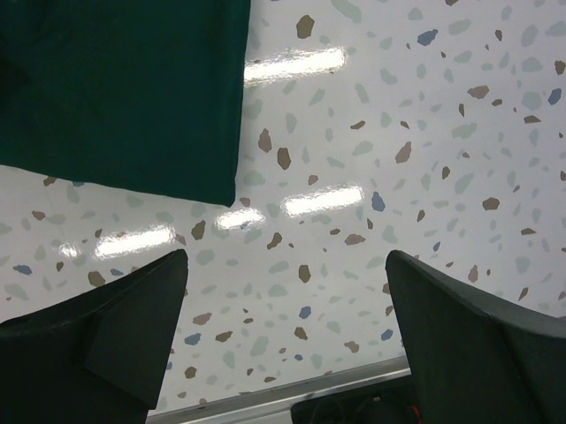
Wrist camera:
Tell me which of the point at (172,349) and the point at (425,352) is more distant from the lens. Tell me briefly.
Probably the point at (172,349).
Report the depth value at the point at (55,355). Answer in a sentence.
I'd say 0.07 m.
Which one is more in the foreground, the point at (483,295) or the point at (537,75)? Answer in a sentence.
The closer one is the point at (483,295).
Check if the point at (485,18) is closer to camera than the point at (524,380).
No.
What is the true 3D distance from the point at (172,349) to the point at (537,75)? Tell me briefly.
approx 0.46 m
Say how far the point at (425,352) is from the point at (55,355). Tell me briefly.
Straight line: 0.10 m.
